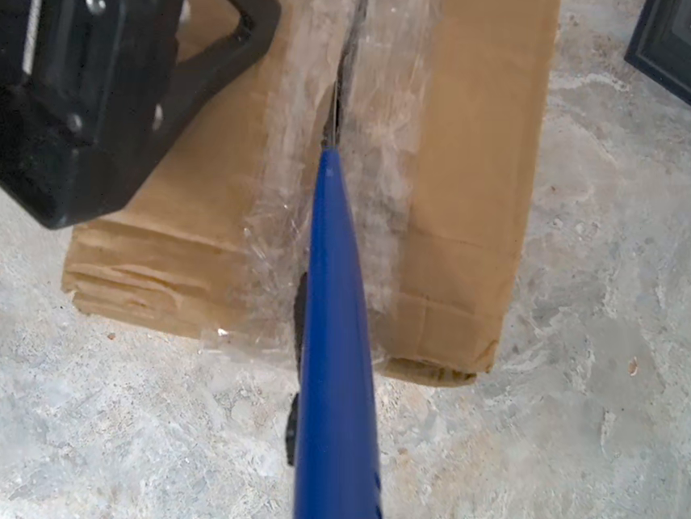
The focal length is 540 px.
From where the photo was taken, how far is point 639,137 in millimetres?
388

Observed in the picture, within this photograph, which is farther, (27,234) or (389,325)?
(27,234)

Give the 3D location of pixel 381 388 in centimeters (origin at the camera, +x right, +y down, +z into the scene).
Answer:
(2.0, 7.1, 32.3)

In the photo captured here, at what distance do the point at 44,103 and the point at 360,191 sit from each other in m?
0.09

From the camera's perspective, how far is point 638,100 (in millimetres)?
390

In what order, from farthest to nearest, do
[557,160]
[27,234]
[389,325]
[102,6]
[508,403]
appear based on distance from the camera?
1. [557,160]
2. [508,403]
3. [27,234]
4. [389,325]
5. [102,6]

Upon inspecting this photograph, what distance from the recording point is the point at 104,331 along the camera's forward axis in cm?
28.6

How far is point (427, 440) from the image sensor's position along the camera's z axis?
32.8cm

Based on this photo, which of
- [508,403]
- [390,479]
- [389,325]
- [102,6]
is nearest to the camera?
[102,6]

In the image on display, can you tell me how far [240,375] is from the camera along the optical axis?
0.992 feet

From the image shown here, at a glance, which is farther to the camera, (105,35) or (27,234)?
(27,234)

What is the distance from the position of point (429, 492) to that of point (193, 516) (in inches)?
5.35

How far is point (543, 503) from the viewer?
1.130 feet

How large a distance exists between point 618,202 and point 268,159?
30.3 centimetres

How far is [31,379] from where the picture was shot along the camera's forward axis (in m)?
0.28

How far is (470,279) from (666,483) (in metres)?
0.30

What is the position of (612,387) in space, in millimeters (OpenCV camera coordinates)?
(174, 79, 365)

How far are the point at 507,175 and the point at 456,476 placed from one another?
214 mm

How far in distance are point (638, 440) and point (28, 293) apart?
380 mm

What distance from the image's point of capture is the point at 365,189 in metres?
0.16

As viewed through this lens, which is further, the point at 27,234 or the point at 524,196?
the point at 27,234

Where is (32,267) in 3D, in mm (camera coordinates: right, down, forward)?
(-164, 4, 279)

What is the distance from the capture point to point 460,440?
0.33m
